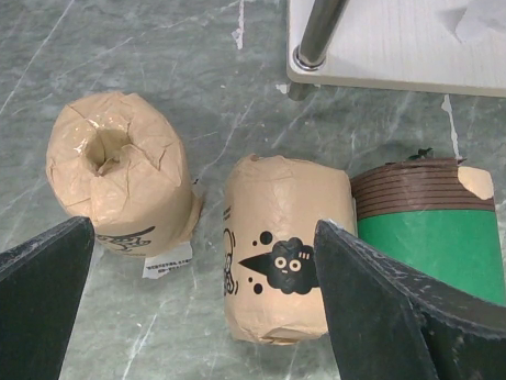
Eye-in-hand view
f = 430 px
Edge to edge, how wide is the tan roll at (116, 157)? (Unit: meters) about 0.096 m
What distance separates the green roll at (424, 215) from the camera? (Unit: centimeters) about 31.7 cm
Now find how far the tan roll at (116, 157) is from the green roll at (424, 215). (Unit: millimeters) about 233 mm
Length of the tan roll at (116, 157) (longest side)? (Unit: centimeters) about 14.3 cm
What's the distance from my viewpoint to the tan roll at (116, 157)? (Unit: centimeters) about 32.5 cm
